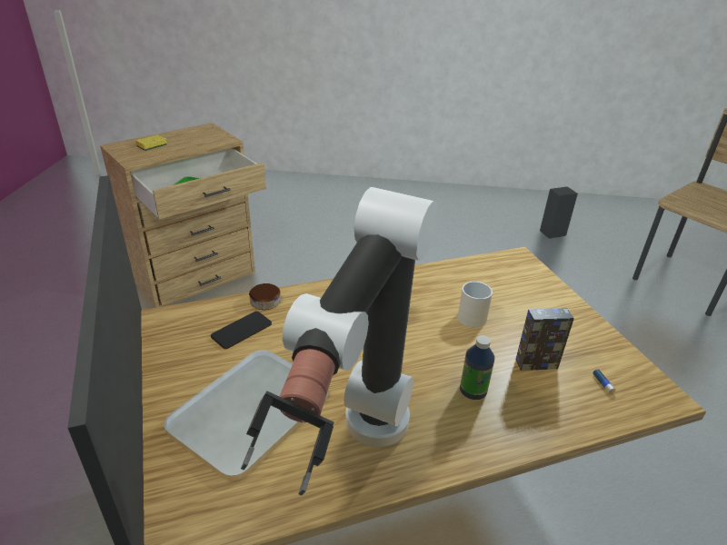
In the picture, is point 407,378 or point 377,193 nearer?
point 377,193

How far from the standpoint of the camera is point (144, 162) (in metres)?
2.24

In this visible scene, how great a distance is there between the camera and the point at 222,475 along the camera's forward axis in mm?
1057

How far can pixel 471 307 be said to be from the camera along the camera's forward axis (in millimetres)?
1431

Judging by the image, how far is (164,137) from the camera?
2.47 metres

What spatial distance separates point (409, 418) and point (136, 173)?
1.71 m

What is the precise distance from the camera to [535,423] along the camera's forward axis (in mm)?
1198

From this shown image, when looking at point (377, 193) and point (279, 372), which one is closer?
point (377, 193)

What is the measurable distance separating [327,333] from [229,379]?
48.5 centimetres

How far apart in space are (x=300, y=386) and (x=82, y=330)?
33.8cm

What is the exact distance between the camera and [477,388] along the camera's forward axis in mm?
1229

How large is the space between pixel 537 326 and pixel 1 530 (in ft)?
5.54

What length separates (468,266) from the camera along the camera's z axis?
5.615 ft

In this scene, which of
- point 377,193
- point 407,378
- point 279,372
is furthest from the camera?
point 279,372

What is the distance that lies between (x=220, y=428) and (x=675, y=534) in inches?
58.81

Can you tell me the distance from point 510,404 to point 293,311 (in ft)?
1.98

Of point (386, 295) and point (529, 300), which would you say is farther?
point (529, 300)

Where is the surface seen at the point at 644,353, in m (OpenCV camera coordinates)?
(1.248, 0.361, 2.435)

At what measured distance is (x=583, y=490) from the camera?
1852 mm

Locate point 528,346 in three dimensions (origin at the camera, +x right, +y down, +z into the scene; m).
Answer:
(0.388, 0.174, 1.289)

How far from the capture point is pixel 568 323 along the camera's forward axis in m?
1.26

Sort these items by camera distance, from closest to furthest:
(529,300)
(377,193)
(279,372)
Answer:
1. (377,193)
2. (279,372)
3. (529,300)

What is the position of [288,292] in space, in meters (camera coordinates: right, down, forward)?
(-0.214, 0.058, 1.566)
